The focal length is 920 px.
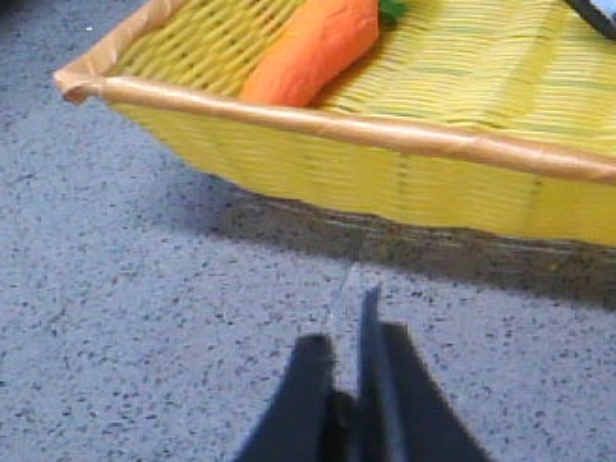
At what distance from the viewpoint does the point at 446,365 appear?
0.323 m

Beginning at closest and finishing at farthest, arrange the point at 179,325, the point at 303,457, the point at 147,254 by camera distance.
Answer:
the point at 303,457, the point at 179,325, the point at 147,254

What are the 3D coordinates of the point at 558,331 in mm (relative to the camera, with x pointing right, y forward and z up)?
(89, 329, -35)

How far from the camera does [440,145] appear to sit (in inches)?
11.65

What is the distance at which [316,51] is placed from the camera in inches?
16.84

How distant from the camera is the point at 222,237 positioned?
38.6cm

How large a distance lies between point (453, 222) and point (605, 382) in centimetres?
7.8

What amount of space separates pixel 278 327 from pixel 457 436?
25.8cm

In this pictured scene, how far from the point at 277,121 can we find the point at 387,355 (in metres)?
0.216

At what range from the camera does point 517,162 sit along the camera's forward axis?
11.38 inches

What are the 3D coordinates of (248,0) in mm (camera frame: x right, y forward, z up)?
(-30, 457, 115)

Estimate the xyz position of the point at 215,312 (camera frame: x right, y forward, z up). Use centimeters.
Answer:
(-3.5, 35.3, -3.0)

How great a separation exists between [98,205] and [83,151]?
0.047 metres

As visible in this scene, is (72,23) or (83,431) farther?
(72,23)

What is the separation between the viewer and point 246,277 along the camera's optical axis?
367mm

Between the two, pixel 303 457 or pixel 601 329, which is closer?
pixel 303 457

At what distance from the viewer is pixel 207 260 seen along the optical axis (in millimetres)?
377

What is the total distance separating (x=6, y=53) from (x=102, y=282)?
21.8cm

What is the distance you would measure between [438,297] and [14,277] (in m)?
0.170

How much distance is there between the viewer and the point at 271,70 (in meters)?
0.416

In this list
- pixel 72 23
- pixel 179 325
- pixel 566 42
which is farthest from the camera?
pixel 72 23

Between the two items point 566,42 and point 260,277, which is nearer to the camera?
point 260,277

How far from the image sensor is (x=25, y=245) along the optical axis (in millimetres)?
395
